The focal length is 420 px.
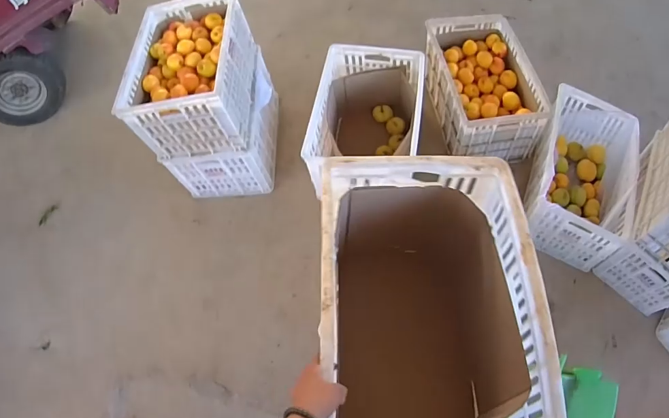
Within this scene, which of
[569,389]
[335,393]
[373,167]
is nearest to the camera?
[335,393]

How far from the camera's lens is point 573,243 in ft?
3.991

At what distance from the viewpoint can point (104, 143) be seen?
172.0 centimetres

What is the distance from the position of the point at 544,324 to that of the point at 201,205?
1303mm

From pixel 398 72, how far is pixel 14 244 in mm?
1872

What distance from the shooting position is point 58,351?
4.321ft

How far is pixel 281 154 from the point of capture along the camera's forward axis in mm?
1572

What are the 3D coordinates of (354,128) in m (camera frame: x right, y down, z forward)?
(0.084, -0.312, 1.614)

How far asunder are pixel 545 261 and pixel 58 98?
2.370 meters

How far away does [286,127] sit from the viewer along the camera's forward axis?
1.593 m

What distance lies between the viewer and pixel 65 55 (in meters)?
1.741

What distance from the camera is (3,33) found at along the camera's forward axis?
4.236 ft

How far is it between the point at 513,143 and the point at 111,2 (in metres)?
1.698

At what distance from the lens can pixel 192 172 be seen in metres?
1.398

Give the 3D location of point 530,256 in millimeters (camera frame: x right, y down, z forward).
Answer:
(315, 73, 609)

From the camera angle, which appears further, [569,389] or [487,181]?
[569,389]

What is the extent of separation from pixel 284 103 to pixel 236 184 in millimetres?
404

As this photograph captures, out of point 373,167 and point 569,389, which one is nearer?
point 373,167

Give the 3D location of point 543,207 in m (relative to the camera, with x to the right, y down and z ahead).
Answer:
(0.634, -0.003, 1.143)

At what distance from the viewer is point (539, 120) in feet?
4.153

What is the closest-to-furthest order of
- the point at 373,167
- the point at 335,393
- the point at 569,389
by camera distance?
1. the point at 335,393
2. the point at 373,167
3. the point at 569,389

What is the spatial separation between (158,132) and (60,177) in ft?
3.039
